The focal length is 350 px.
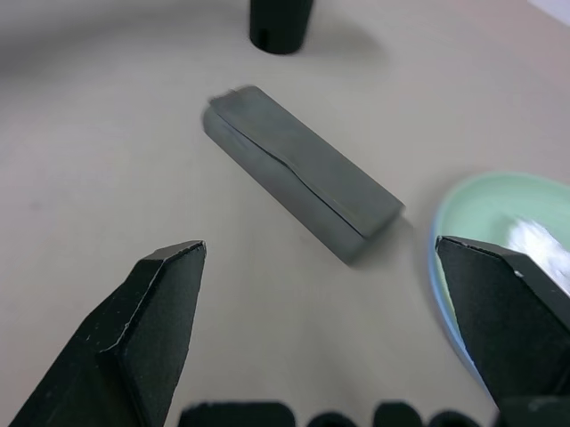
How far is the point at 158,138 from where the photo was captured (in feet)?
0.862

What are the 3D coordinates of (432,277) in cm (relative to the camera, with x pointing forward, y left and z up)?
(22.4, -9.8, -4.1)

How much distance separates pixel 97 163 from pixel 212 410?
22.9cm

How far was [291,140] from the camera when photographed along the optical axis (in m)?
0.243

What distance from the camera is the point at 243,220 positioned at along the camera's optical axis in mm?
229

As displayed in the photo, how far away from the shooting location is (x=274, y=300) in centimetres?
19.9

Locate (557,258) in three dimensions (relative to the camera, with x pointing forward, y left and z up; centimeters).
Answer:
(24.5, -19.7, -3.2)

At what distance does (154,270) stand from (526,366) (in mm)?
77

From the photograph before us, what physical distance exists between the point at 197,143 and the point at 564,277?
0.274 metres

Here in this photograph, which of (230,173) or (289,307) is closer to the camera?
(289,307)

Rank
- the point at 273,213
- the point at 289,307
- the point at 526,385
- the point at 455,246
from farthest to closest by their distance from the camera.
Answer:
the point at 273,213
the point at 289,307
the point at 455,246
the point at 526,385

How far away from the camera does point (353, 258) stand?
0.216 metres

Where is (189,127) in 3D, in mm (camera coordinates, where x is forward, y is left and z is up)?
(275, 71, 67)

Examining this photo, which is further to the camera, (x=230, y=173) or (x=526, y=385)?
(x=230, y=173)

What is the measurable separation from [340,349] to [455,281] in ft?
0.360

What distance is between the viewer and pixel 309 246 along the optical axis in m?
0.225

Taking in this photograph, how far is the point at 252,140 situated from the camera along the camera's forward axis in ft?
0.782

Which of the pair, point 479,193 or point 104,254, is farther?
point 479,193

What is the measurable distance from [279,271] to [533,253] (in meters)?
0.180

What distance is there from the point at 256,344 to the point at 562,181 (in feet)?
1.037

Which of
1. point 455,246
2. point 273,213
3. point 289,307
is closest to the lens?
point 455,246

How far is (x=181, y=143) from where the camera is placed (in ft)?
0.863

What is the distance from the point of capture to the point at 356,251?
20.8cm
